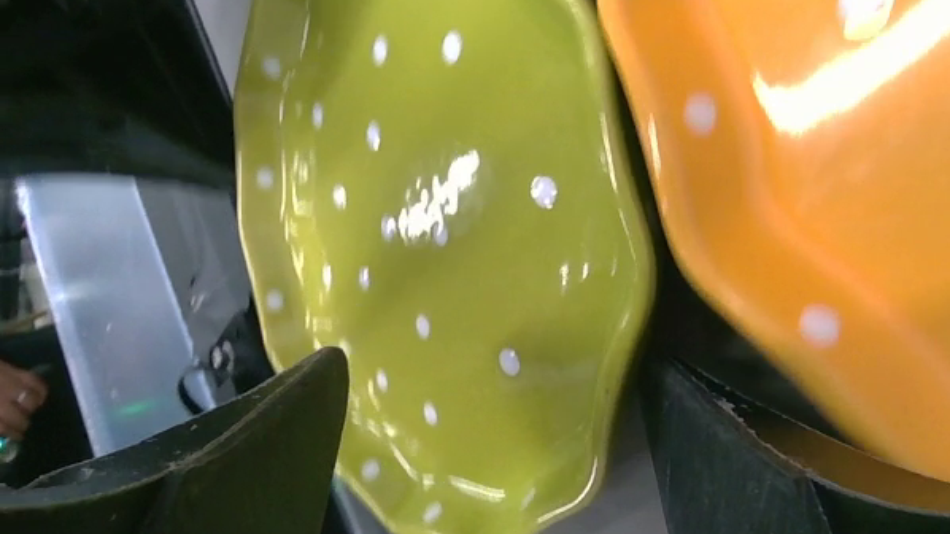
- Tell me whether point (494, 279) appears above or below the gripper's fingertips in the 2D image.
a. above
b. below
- a
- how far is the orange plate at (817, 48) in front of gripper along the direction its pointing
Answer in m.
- 0.012 metres
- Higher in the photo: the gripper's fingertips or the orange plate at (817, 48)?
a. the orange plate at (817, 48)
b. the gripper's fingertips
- a
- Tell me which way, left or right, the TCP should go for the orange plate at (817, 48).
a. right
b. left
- a
